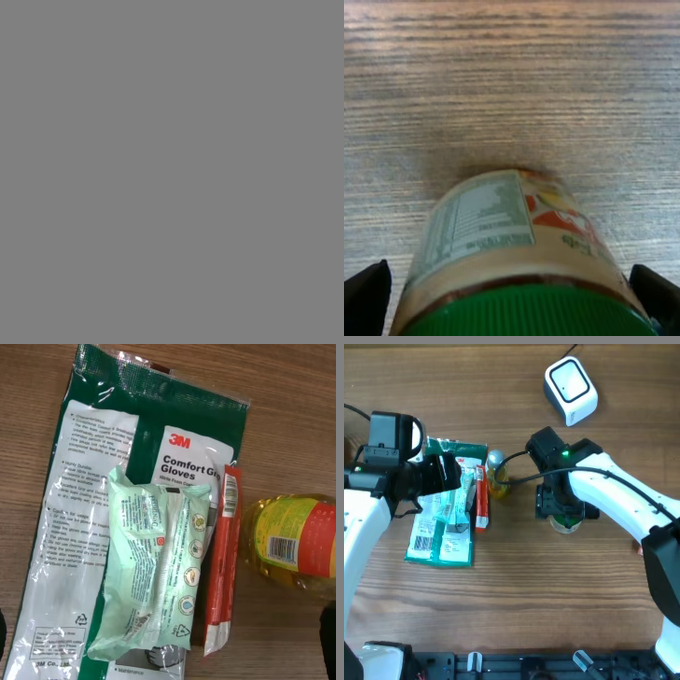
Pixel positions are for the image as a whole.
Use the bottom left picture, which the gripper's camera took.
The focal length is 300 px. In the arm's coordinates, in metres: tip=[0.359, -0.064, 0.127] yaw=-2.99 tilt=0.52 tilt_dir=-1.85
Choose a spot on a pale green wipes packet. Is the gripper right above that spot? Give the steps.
Pale green wipes packet: at (147, 568)
Where the gripper would land: (125, 566)
Gap right in the picture ≈ 0.013 m
Gap up in the picture ≈ -0.001 m
Picture right, in the arm's axes = (cos(yaw), sin(yaw)) = (cos(-2.99), sin(-2.99)) = (-0.989, -0.151)
Picture up, in the arm's axes = (-sin(yaw), cos(yaw)) = (0.151, -0.989)
Move = gap right × picture right + gap up × picture up = 0.013 × (-0.989, -0.151) + (-0.001) × (0.151, -0.989) = (-0.013, -0.001) m
New position = tip + move = (0.359, -0.064) + (-0.013, -0.001) = (0.346, -0.065) m
Length of the move = √((-0.013)² + (-0.001)²) = 0.013 m
Lined up (within 0.02 m)? 0.013 < 0.02, so yes
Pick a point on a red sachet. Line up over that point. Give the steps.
Red sachet: at (223, 559)
Where the gripper would land: (125, 566)
Gap right in the picture ≈ 0.077 m
Gap up in the picture ≈ 0.000 m
Picture right, in the arm's axes = (cos(yaw), sin(yaw)) = (cos(-2.99), sin(-2.99)) = (-0.989, -0.151)
Picture up, in the arm's axes = (-sin(yaw), cos(yaw)) = (0.151, -0.989)
Move = gap right × picture right + gap up × picture up = 0.077 × (-0.989, -0.151) + 0.000 × (0.151, -0.989) = (-0.076, -0.012) m
New position = tip + move = (0.359, -0.064) + (-0.076, -0.012) = (0.283, -0.076) m
Length of the move = √((-0.076)² + (-0.012)²) = 0.077 m
Lined up before moving (within 0.02 m)? 0.077 ≥ 0.02, so no
